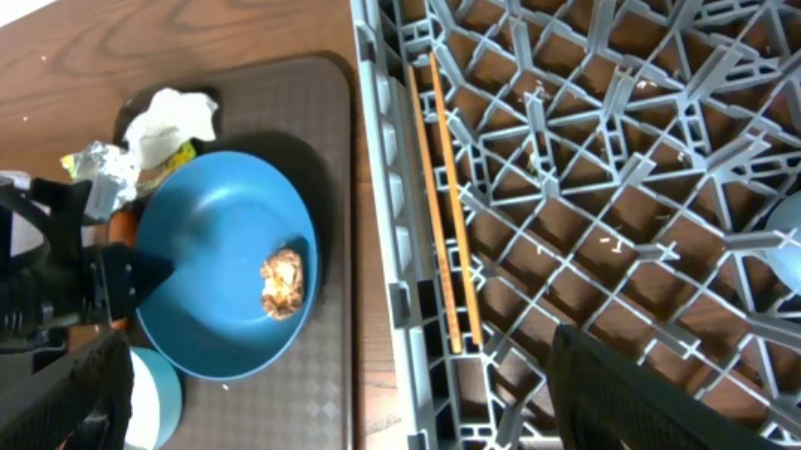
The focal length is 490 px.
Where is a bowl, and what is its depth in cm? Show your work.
Position in the image: (224, 215)
Edge pixels: (225, 152), (230, 378)
Apparent size = √((230 - 225)² + (378 - 152)²) = 226 px
Actual size ≈ 20.6 cm
Depth = focal length · actual size / apparent size = 490 · 20.6 / 226 = 44.7 cm
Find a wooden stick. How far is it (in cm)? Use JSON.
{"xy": [413, 88], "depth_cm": 41.1}
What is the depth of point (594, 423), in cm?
7.1
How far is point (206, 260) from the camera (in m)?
0.497
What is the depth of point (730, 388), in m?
0.308
